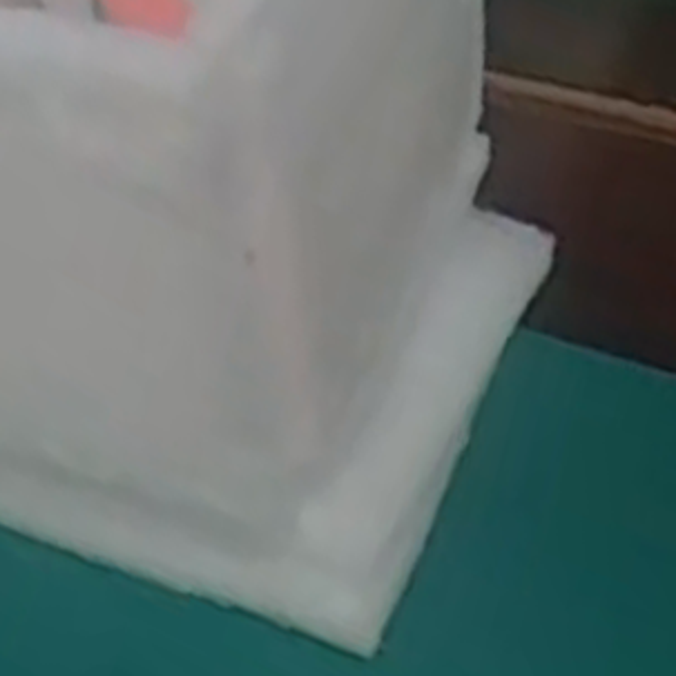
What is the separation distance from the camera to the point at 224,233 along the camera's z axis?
1.887ft

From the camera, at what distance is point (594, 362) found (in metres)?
0.80

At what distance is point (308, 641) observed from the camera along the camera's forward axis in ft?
2.36

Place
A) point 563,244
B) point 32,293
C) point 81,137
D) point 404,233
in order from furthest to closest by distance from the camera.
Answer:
1. point 563,244
2. point 404,233
3. point 32,293
4. point 81,137

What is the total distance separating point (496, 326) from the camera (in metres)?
0.79

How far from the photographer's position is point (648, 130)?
74.7 centimetres

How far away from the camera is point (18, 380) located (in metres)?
0.66

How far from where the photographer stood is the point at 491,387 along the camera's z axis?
2.640 feet

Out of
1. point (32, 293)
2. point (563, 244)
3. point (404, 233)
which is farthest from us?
point (563, 244)

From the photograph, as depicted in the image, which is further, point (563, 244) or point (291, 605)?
point (563, 244)

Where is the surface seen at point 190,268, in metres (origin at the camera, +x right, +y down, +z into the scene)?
(-0.048, -0.023, 0.581)

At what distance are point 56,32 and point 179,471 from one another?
0.685 ft

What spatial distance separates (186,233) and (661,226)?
28.8cm

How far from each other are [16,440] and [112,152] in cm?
18.6

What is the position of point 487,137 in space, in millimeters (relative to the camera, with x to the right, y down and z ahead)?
(65, -87, 764)

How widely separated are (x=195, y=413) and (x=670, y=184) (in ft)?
0.81

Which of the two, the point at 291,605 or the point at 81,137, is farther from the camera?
the point at 291,605

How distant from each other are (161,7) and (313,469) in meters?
0.18

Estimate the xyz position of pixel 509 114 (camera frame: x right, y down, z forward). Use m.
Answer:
(0.075, -0.097, 0.769)

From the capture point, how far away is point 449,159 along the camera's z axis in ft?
2.43

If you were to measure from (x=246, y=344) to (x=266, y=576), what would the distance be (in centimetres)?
14.3

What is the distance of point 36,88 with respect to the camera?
1.756ft
